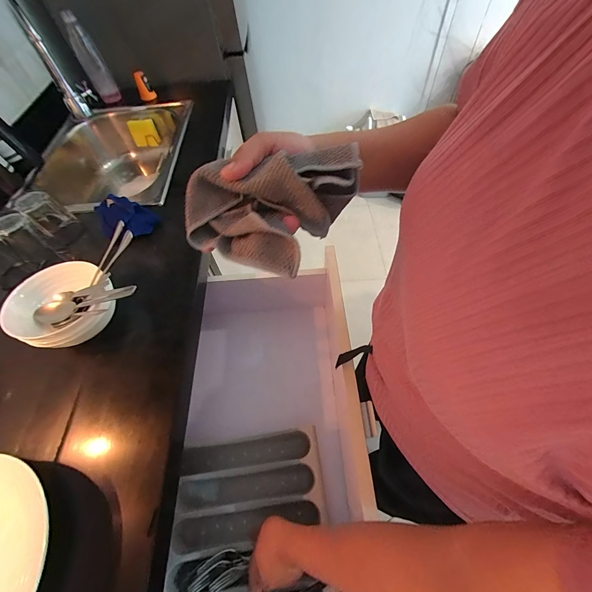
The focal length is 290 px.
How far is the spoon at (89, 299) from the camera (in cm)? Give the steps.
Opposite edges: (36, 321), (132, 285)
Physical size across the line of sight ≈ 15.2 cm
Apparent size = √((132 − 36)² + (321 − 285)²) = 103 px
Depth = focal length × physical size / apparent size = 290 × 15.2 / 103 = 42.8 cm
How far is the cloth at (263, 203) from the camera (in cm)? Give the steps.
Opposite edges: (185, 191), (358, 191)
Physical size across the line of sight ≈ 15.2 cm
Apparent size = 358 − 185 = 173 px
Depth = focal length × physical size / apparent size = 290 × 15.2 / 173 = 25.5 cm
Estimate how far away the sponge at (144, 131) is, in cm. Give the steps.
Opposite edges: (127, 121), (160, 144)
Physical size across the line of sight ≈ 12.4 cm
Apparent size = √((160 − 127)² + (144 − 121)²) = 40 px
Depth = focal length × physical size / apparent size = 290 × 12.4 / 40 = 89.9 cm
